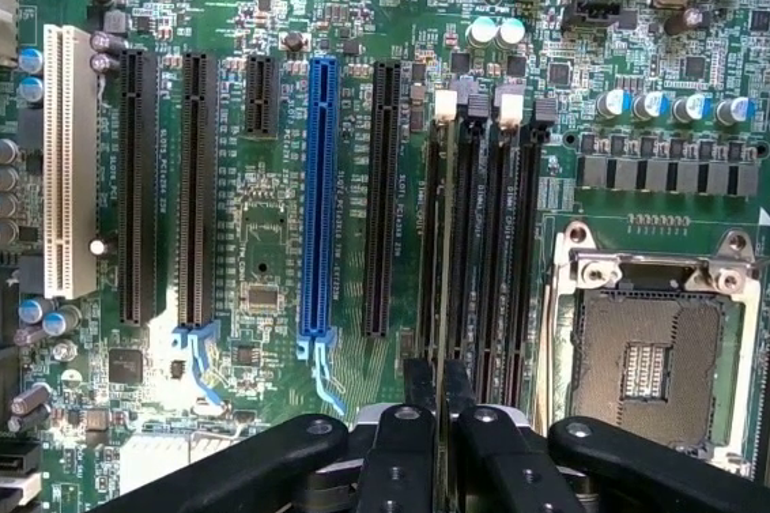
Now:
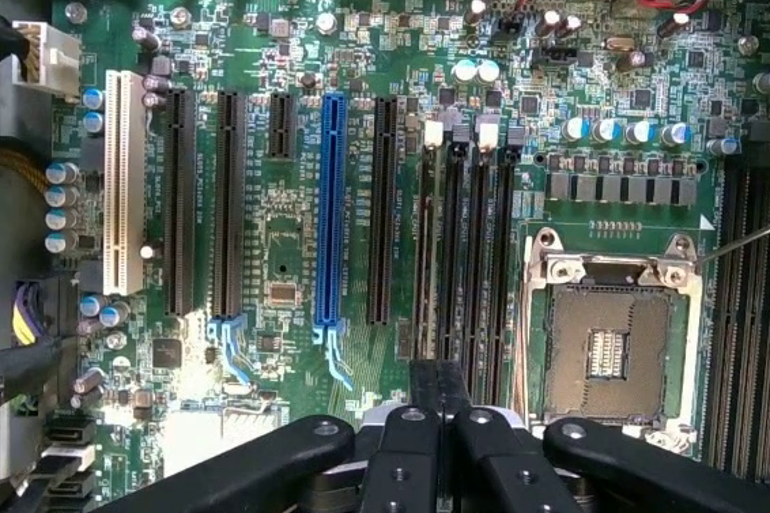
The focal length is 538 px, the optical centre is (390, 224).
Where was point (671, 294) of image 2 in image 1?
[723, 302]
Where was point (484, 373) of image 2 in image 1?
[501, 392]
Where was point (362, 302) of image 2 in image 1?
[357, 308]
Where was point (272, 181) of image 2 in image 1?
[250, 163]
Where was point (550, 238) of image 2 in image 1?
[581, 234]
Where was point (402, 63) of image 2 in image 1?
[406, 22]
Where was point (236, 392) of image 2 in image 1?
[207, 413]
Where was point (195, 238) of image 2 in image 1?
[158, 231]
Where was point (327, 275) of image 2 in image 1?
[314, 276]
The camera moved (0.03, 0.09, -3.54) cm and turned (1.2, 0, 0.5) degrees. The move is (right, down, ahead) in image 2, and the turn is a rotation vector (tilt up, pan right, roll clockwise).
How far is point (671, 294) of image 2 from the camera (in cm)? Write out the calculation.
In image 1: (723, 302)
Lens distortion: small
Corrected for the turn = (723, 302) rotated by (-1.2, 0, -0.5) degrees = (725, 311)
Disparity in x = 725 − 671 = 54 px
Pixels from centre = 725 − 390 = 335 px
Depth = (focal length × move right − pixels from centre × move ahead) / disparity = (538 × 0.03 − 335 × (-3.54)) / 54 = (16.14 − (-1185.9)) / 54 = 1202.04 / 54 = 22.3 cm
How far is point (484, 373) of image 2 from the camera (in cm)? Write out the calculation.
In image 1: (501, 392)
Lens distortion: small
Corrected for the turn = (501, 392) rotated by (-1.2, 0, -0.5) degrees = (503, 403)
Disparity in y = 403 − 373 = 30 px
Pixels from centre = 403 − 224 = 179 px
Depth = (focal length × move down − pixels from centre × move ahead) / disparity = (538 × 0.09 − 179 × (-3.54)) / 30 = (48.42 − (-633.66)) / 30 = 682.08 / 30 = 22.7 cm
